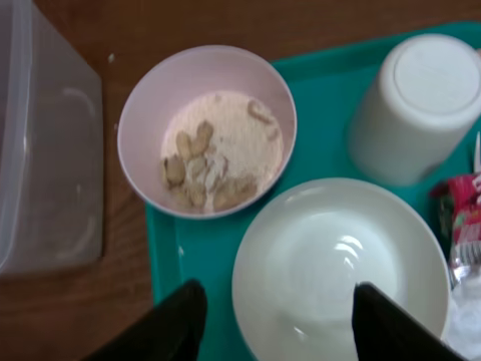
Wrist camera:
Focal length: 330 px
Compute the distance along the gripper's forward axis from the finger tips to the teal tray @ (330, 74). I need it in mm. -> About 210 millimetres
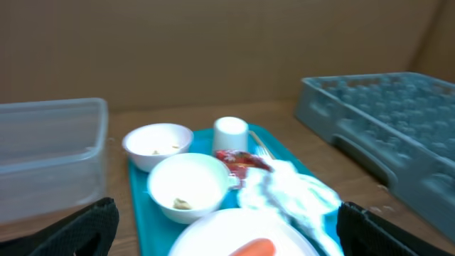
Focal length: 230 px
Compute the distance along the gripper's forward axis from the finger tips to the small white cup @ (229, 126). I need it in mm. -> About 305 millimetres
